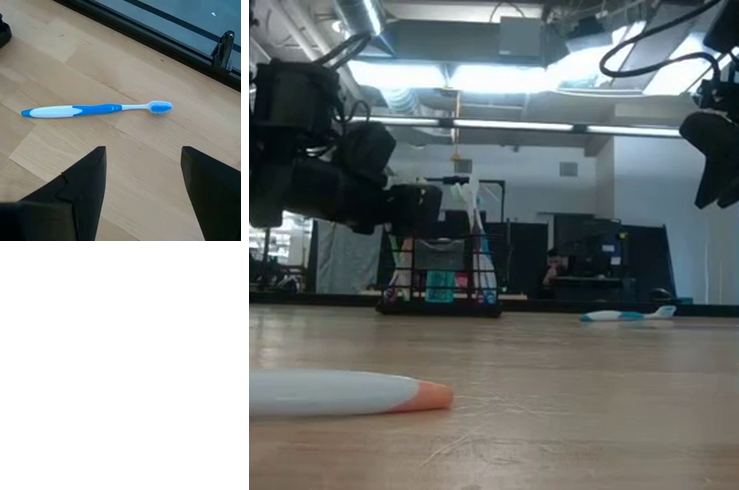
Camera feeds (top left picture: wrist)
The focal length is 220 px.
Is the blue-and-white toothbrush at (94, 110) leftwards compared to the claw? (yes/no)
Yes.

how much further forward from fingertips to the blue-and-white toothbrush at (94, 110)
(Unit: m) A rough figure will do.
About 0.15 m.

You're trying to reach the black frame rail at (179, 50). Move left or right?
Right.

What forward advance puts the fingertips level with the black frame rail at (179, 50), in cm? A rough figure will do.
About 24 cm.

